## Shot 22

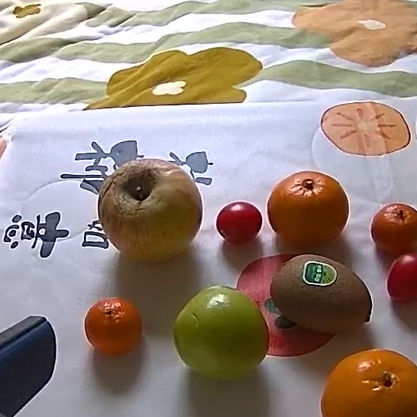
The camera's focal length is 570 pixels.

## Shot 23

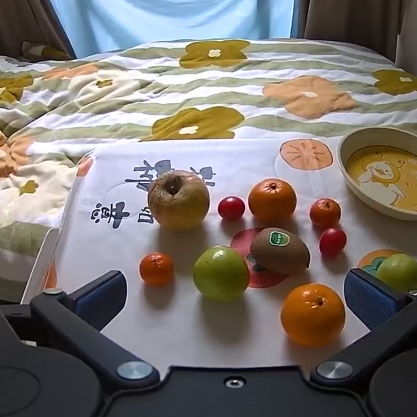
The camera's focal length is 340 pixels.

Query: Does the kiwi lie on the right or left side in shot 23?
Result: right
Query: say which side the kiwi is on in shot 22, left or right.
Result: right
